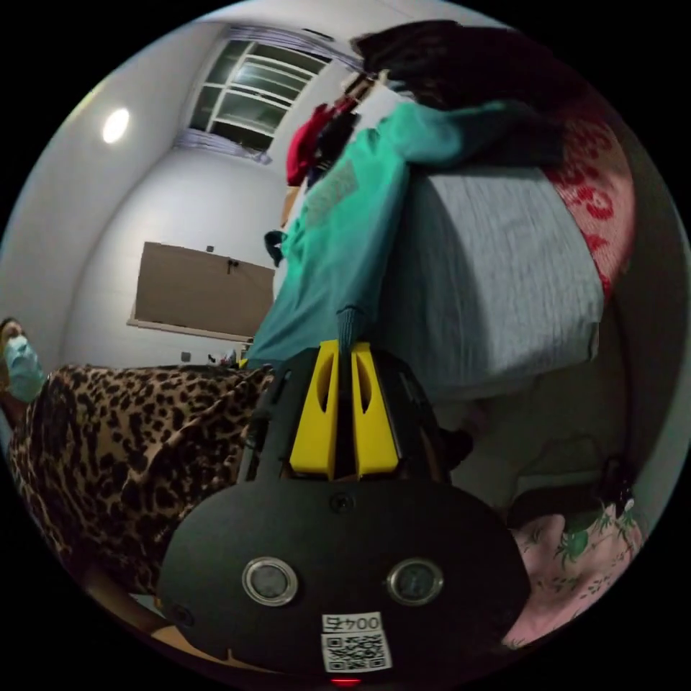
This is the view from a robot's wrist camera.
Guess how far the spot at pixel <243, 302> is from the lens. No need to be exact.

about 225 cm

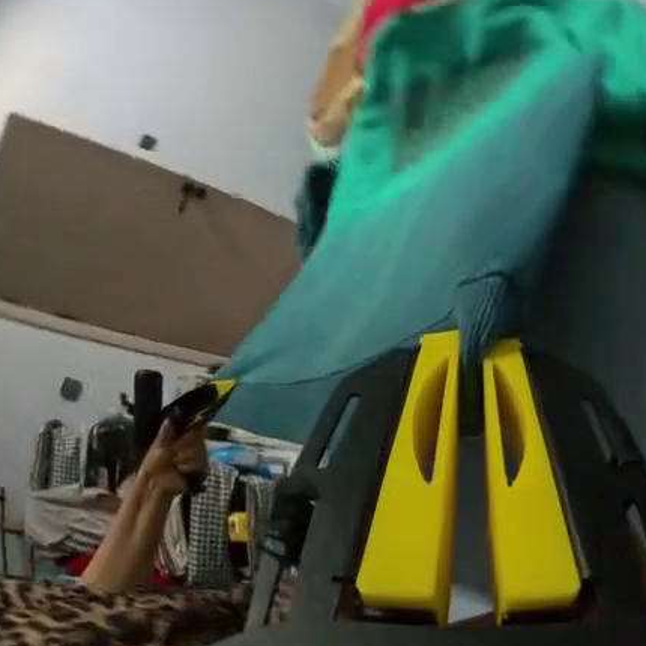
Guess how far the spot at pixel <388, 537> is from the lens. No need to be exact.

about 7 cm

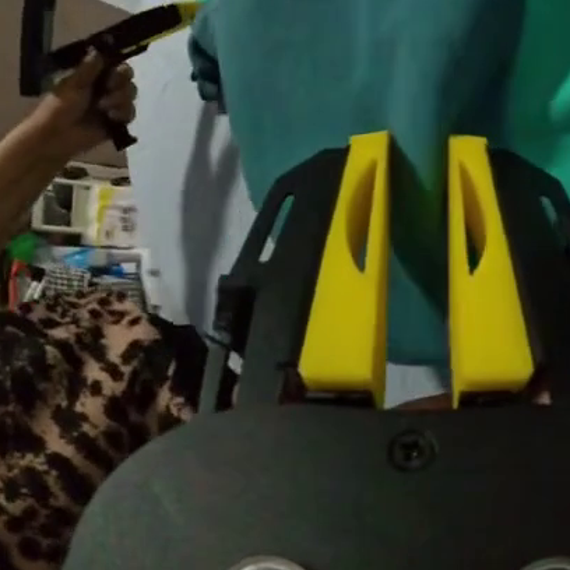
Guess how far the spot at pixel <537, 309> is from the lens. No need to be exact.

about 6 cm

